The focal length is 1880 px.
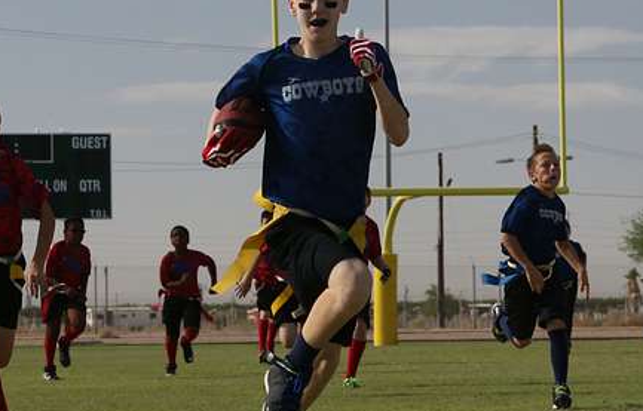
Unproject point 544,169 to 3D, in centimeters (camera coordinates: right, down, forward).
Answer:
(163, -26, 1375)

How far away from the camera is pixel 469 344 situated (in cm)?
3532

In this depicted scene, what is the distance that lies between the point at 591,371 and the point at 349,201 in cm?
1301

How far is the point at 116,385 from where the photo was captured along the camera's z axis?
19197mm

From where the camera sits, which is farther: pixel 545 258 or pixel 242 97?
pixel 545 258

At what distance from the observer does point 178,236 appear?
2211 cm

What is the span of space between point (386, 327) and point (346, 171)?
2591 cm

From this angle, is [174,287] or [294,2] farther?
[174,287]

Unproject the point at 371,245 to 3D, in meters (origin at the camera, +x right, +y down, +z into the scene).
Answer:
(0.35, 0.28, 13.16)

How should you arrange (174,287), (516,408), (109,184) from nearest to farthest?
(516,408)
(174,287)
(109,184)

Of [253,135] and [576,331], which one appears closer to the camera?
[253,135]

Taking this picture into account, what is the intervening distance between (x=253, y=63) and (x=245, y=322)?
6034 cm

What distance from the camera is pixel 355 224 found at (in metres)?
7.95

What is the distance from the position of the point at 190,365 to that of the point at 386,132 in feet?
57.6

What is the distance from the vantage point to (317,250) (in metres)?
7.76

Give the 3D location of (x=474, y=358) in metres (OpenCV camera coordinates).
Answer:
(2.15, 2.15, 26.40)

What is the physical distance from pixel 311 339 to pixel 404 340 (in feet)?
106

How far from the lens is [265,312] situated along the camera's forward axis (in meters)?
21.0

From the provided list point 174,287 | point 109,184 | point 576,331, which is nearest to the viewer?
point 174,287

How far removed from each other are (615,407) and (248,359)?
1428cm

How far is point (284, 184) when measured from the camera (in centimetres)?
791

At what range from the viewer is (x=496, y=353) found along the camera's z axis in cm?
2843

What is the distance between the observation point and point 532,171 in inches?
550
